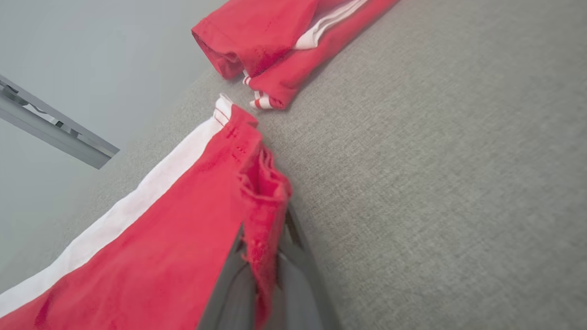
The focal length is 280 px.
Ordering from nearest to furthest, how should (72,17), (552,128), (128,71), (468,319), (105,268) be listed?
(468,319)
(552,128)
(105,268)
(72,17)
(128,71)

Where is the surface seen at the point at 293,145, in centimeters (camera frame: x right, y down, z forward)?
(-0.1, -1.1, 16.5)

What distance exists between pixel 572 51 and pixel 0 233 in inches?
39.41

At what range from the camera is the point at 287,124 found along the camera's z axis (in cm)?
17.9

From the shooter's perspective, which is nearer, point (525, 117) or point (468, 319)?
point (468, 319)

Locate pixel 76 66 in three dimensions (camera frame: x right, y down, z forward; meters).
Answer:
(-0.412, -0.189, 0.495)

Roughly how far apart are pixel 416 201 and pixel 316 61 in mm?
114

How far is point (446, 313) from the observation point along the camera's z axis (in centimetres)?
9.1

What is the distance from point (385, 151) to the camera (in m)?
0.135

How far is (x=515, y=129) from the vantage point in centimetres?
11.4

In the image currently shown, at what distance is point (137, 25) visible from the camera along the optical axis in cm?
49.9

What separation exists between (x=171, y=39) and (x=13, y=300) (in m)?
0.501

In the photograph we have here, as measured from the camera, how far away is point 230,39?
0.230m

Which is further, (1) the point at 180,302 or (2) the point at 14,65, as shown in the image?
(2) the point at 14,65

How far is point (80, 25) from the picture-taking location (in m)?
0.463

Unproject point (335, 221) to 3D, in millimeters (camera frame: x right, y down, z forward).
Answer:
(18, 25, 127)

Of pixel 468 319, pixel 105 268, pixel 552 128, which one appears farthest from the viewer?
pixel 105 268

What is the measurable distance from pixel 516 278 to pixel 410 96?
0.299 ft

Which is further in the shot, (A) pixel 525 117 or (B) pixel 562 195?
(A) pixel 525 117

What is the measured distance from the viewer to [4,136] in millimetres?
499

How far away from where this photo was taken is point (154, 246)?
5.86 inches

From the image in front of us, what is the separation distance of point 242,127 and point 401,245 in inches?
4.49

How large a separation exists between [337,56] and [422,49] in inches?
2.10
